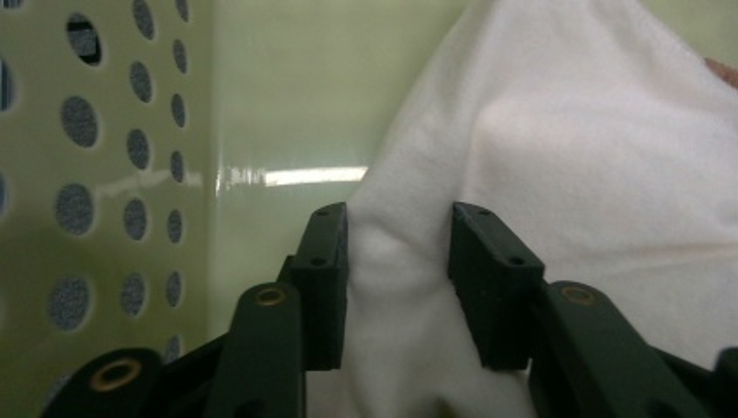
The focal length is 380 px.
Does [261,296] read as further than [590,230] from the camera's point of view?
No

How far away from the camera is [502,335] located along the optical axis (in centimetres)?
7.4

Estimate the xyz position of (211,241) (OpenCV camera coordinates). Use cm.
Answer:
(-4.6, 0.9, 11.2)

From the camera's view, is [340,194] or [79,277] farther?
[340,194]

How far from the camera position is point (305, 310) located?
0.072 m

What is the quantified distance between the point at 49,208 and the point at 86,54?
0.029 meters

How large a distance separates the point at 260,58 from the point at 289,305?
8.8 cm

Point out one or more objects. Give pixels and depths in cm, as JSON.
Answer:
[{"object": "cloth", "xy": [557, 175], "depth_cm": 9.6}, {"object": "basket", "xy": [114, 175], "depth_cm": 7.2}]

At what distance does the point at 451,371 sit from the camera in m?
0.089

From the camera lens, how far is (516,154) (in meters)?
0.097

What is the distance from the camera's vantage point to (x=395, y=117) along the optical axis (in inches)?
4.49

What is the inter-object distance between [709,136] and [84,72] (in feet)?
0.536

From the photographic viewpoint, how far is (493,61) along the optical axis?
0.100 meters

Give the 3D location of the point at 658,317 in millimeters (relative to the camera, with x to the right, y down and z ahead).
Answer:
(73, 27, 94)

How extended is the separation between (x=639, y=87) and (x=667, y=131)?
0.016 meters

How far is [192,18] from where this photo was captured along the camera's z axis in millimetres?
107

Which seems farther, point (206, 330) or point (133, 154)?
point (206, 330)

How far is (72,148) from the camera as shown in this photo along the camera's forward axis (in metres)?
0.062
